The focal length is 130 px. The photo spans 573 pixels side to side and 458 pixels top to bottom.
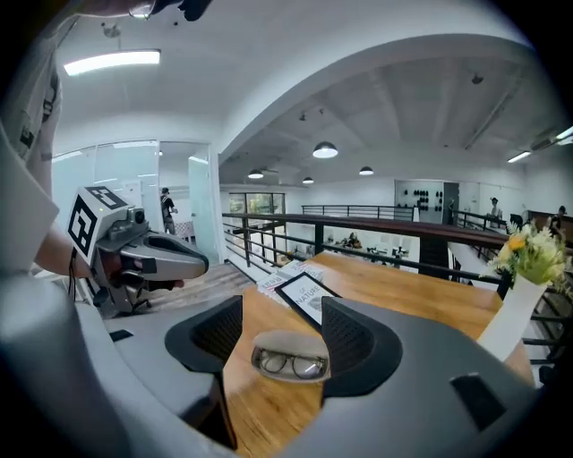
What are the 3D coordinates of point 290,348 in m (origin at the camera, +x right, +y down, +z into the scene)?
(0.016, 0.270, 0.250)

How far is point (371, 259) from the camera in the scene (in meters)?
0.78

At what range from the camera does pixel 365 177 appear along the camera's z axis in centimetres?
520.8

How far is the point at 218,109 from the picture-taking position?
2180 millimetres

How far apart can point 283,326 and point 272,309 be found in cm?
8.4

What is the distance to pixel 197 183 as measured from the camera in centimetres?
255.2

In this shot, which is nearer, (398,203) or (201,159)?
(201,159)

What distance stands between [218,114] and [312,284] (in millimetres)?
3496

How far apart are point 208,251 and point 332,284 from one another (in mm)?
2951

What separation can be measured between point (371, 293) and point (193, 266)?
1.864 feet

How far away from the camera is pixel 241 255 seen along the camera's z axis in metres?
2.57

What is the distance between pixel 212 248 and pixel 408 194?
7.22 meters

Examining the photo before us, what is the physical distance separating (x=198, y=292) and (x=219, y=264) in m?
0.94

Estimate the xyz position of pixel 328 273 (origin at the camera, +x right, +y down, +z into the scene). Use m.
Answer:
(0.216, 0.212, 0.622)

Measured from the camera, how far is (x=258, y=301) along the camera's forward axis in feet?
1.50

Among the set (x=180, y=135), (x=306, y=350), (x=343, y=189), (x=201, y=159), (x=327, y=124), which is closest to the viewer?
(x=306, y=350)

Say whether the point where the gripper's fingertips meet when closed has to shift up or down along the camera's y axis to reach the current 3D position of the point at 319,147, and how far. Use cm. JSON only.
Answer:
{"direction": "up", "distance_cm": 174.8}

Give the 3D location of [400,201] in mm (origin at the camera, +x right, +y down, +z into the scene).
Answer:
(4970, -1187, 4656)

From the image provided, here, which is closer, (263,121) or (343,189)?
(263,121)

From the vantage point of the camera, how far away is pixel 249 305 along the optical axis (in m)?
0.44

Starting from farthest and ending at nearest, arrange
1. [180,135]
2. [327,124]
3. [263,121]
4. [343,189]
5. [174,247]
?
[343,189]
[327,124]
[180,135]
[263,121]
[174,247]

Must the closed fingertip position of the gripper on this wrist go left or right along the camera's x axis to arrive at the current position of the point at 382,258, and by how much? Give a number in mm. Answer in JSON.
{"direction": "right", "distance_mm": 619}

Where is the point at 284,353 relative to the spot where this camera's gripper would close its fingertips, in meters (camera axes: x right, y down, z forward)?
(0.009, 0.231, 0.139)

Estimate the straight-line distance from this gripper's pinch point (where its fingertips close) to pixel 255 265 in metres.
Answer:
2.19

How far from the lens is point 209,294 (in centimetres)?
159.8

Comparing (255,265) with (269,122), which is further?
(255,265)

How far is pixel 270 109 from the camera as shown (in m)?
1.22
